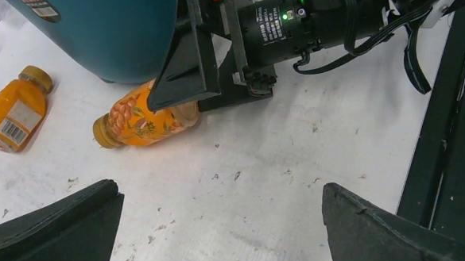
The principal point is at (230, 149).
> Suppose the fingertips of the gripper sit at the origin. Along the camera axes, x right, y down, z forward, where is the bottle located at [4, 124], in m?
(-0.279, -0.048, 0.278)
